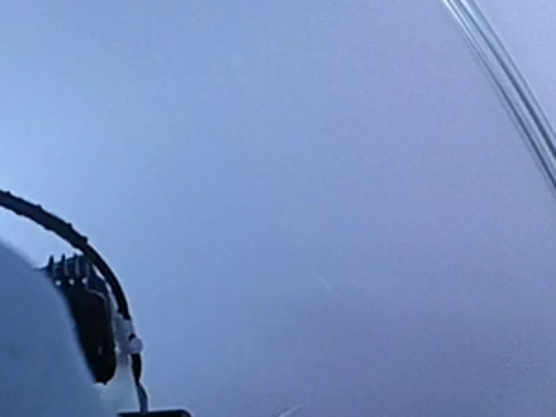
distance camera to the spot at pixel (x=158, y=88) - 0.72 m
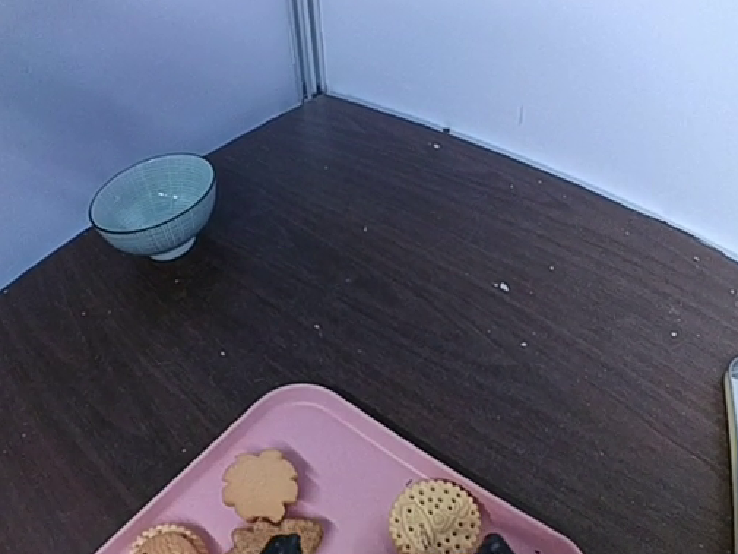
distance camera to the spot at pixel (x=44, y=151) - 0.42 m
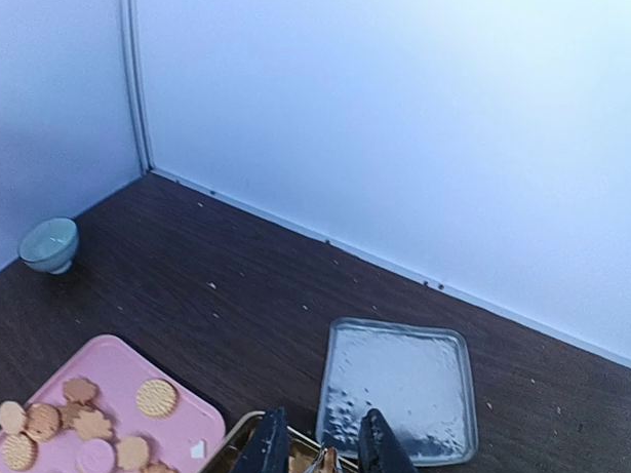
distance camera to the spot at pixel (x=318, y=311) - 0.47 m
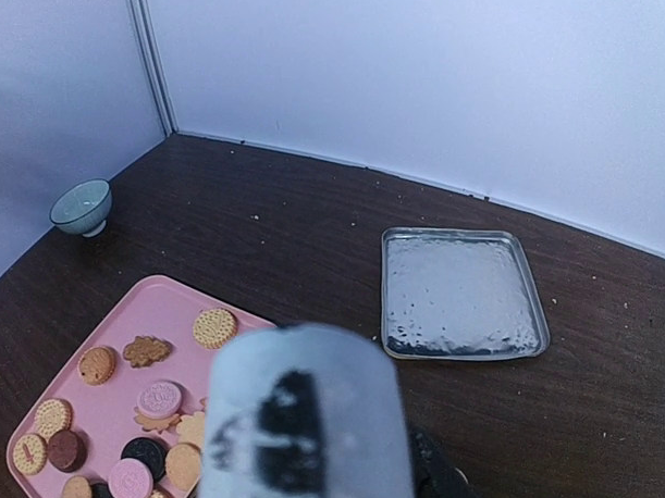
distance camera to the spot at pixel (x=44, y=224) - 0.56 m
